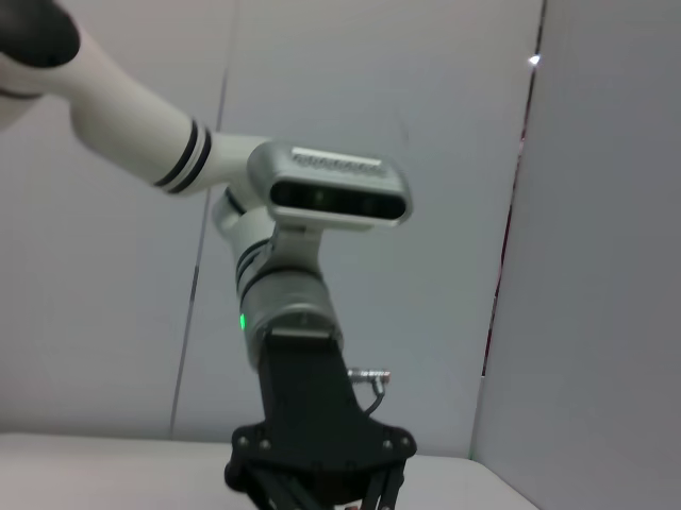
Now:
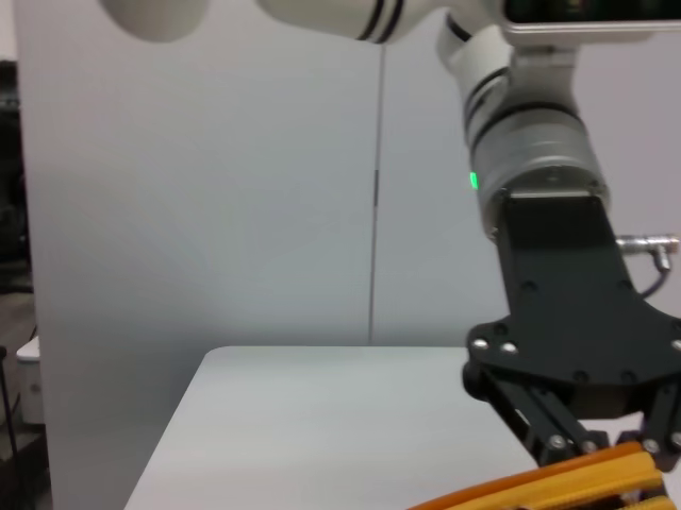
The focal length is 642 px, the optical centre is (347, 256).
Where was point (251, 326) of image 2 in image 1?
[41, 412]
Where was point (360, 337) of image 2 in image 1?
[162, 430]
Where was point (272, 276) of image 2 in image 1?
[74, 360]
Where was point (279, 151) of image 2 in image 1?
[101, 233]
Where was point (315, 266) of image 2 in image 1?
[123, 352]
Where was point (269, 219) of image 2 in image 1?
[80, 300]
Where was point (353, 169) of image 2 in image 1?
[176, 260]
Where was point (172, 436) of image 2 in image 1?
out of view
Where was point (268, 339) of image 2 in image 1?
[59, 427]
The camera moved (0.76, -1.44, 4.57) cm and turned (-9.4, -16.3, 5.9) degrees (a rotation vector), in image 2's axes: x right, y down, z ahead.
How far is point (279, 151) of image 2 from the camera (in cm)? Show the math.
Match in image 1: (101, 233)
Lens distortion: small
Corrected for the turn = (101, 233) rotated by (9.4, 16.3, -5.9) degrees = (286, 146)
Parallax in x = 286 - 279 = 7 px, too small to triangulate
Depth: about 78.8 cm
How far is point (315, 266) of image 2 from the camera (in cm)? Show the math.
Match in image 1: (123, 352)
Lens distortion: small
Corrected for the turn = (123, 352) rotated by (9.4, 16.3, -5.9) degrees = (321, 255)
Parallax in y = 255 - 266 = -11 px
Pixels from centre = 255 - 256 = -1 px
Depth = (focal length * move down - pixels from centre * move ahead) / parallax = (642 * (-1.44) - (-1) * 4.57) / (-11) = (-924.48 - (-4.57)) / (-11) = -919.91 / (-11) = 83.6 cm
